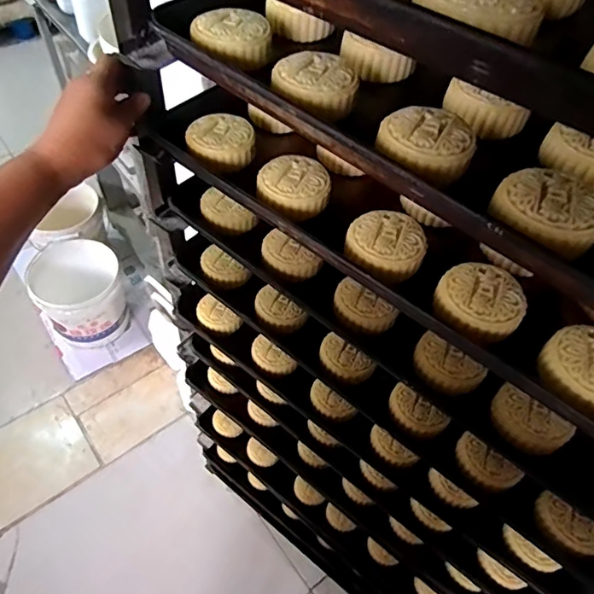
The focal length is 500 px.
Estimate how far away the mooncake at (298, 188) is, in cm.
45.7
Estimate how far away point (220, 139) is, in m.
0.478
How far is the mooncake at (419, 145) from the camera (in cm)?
34.7
